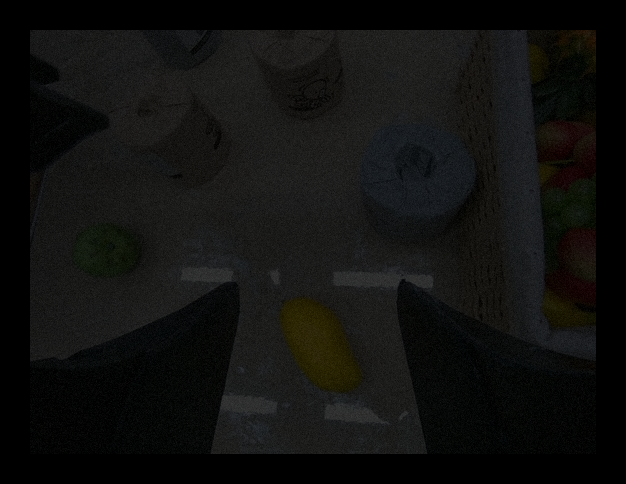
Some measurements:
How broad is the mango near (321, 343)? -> 6.3 cm
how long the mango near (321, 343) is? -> 11.5 cm
